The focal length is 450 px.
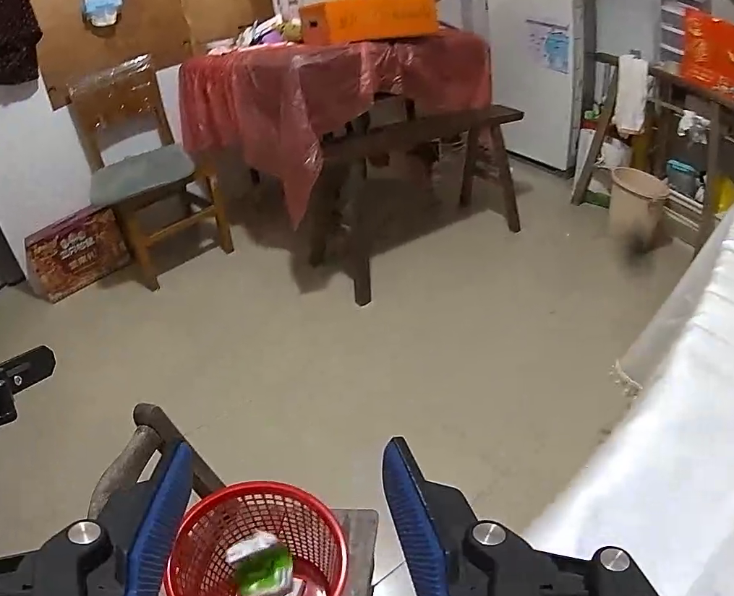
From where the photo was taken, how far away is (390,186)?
213.1 cm

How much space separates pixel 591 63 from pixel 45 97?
2.567 metres

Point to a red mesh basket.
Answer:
[200,541]

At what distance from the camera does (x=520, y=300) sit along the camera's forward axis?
1433mm

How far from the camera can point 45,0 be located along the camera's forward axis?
109.9 cm

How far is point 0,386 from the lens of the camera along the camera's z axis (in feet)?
0.512

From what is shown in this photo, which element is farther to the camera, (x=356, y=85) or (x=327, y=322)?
(x=327, y=322)

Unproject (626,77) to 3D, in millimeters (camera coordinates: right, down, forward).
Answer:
(1157, -955, 1518)

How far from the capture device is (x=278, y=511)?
51.3 cm

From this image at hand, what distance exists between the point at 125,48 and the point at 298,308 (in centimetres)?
131.5

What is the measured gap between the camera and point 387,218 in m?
1.883

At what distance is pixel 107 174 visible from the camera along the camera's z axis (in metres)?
1.416

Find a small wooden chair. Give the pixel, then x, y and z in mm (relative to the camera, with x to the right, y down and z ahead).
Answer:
(359,529), at (-1, 339, 595)

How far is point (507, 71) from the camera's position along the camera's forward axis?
2.163 meters

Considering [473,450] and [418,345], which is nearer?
[473,450]

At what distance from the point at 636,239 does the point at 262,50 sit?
1585mm

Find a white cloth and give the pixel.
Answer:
[722,480]

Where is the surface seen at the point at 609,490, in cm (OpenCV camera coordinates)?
(13.2, 9.5, 19.4)

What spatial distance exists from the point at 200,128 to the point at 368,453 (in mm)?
1319

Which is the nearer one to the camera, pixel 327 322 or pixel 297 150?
pixel 297 150
